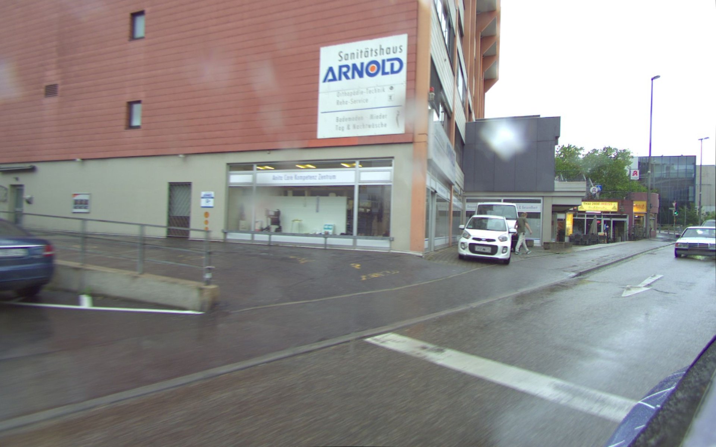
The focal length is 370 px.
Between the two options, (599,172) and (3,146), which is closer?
(3,146)

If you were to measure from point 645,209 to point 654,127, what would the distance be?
276 inches

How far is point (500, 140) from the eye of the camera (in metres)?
24.1

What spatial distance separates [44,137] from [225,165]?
11.0 m

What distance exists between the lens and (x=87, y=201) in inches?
658

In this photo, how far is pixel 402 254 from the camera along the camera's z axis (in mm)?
11035

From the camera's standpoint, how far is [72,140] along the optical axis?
1712 cm

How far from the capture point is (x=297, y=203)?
45.5 ft

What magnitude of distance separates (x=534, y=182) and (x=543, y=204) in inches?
57.9

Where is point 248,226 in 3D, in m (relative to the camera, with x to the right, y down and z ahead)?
(-4.09, 0.27, 14.45)

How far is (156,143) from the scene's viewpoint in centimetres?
1513

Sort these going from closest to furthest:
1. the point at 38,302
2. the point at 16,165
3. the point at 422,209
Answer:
the point at 38,302 < the point at 422,209 < the point at 16,165

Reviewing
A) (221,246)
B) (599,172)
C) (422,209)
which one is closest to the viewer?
(422,209)

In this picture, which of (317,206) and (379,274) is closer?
(379,274)

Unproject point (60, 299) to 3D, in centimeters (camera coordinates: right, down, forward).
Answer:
(-512, 135, 648)

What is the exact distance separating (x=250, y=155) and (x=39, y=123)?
496 inches

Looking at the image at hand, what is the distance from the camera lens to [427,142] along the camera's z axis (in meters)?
11.3

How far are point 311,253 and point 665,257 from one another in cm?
1495

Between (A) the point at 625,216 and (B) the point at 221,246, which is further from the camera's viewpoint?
(A) the point at 625,216

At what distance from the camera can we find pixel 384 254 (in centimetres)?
1080

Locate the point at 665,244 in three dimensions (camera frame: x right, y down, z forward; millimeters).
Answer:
(19145, 1474, 22719)

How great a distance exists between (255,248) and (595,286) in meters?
9.20

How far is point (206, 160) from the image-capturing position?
14313mm
